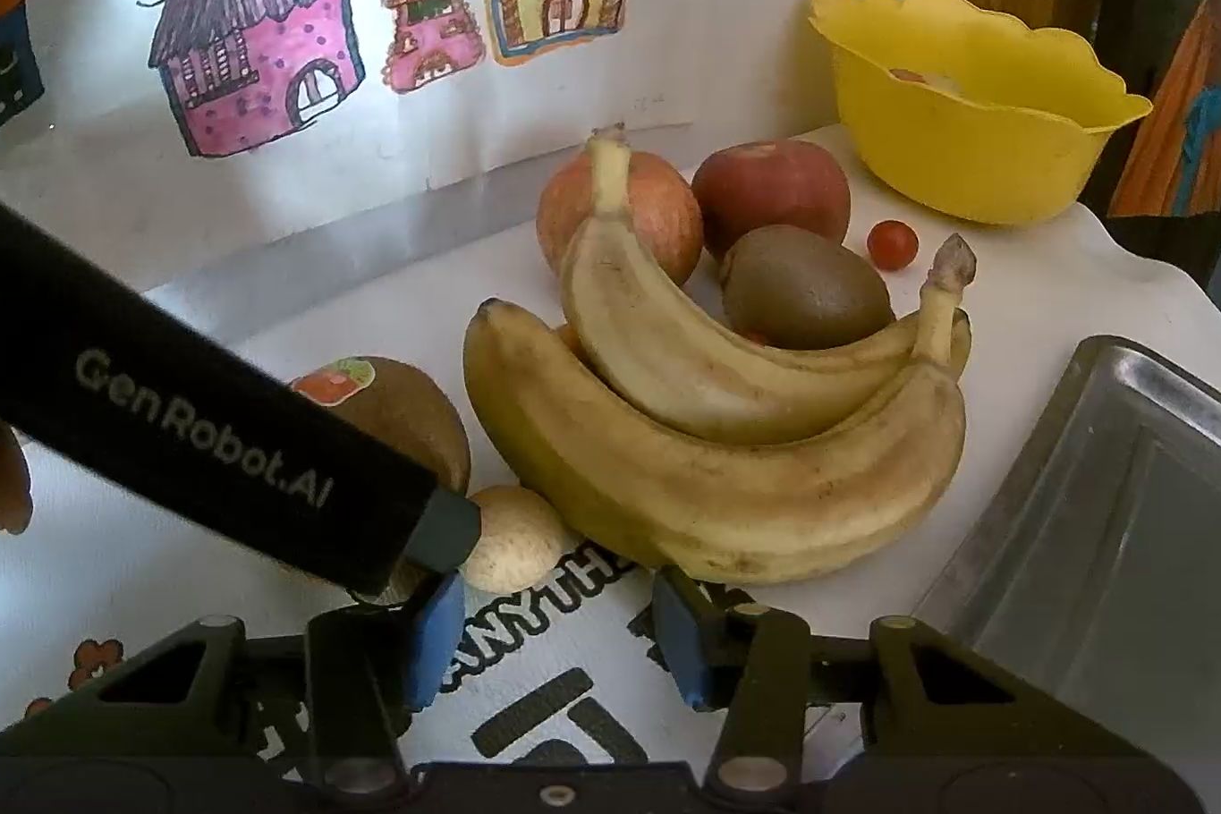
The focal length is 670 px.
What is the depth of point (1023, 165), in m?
0.261
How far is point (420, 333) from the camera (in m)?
0.253
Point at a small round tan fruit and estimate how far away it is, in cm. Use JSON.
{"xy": [528, 538], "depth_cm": 16.3}
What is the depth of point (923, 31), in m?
0.359
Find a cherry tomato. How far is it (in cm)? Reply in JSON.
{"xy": [890, 242], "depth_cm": 27.8}
